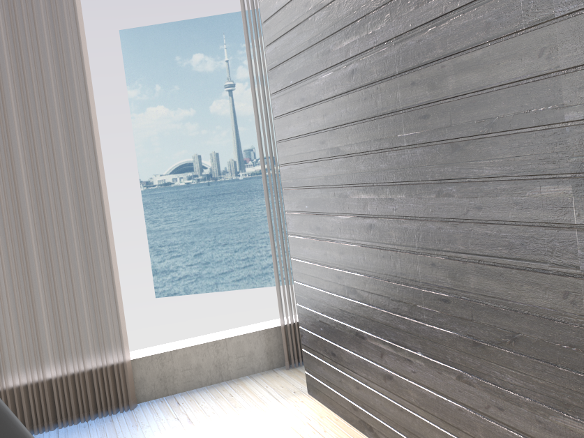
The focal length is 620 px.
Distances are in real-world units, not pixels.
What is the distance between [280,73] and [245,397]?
179 centimetres

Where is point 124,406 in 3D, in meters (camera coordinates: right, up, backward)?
(-0.94, -1.05, -3.52)

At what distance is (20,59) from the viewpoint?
3287mm

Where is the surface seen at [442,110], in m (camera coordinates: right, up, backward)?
(0.47, 0.34, -1.93)

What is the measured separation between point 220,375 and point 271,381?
33 centimetres

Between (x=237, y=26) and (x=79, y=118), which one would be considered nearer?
(x=79, y=118)

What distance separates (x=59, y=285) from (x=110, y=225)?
1.36 feet

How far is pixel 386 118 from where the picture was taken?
7.39 feet

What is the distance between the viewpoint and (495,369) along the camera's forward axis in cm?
188

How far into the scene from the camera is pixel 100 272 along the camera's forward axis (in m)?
3.45

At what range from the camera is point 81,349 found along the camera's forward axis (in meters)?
3.43

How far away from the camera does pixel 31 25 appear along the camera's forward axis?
329 cm

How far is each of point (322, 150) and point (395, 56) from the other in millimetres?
755

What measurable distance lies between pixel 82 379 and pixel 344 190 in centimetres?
187

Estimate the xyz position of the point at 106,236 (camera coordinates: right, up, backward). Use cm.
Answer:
(-103, -10, -346)

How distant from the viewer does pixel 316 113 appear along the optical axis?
280 cm

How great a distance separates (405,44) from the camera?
6.78 ft

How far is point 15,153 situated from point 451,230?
7.87 feet

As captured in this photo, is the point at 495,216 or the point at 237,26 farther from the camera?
the point at 237,26

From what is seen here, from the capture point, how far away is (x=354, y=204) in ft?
8.48

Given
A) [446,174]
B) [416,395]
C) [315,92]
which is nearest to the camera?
[446,174]

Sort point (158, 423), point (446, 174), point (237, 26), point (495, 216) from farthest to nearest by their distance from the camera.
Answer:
point (237, 26) > point (158, 423) > point (446, 174) > point (495, 216)

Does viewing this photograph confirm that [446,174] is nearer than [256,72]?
Yes
